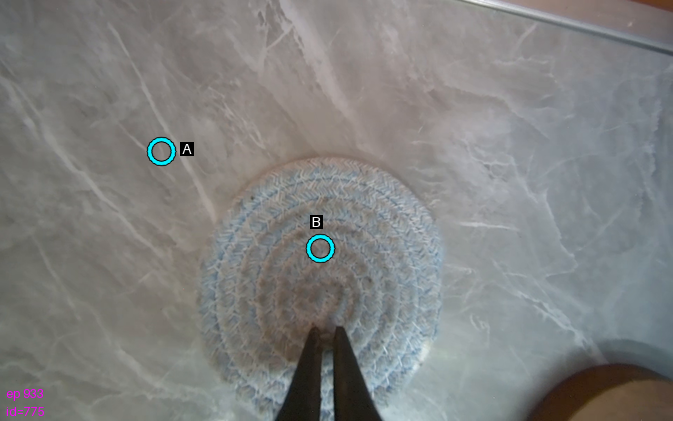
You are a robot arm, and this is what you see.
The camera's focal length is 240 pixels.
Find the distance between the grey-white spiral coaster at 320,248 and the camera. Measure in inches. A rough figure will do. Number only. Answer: 4
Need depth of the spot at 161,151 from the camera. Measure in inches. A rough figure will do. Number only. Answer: 4
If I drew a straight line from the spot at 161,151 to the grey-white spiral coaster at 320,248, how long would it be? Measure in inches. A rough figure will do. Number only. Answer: 3
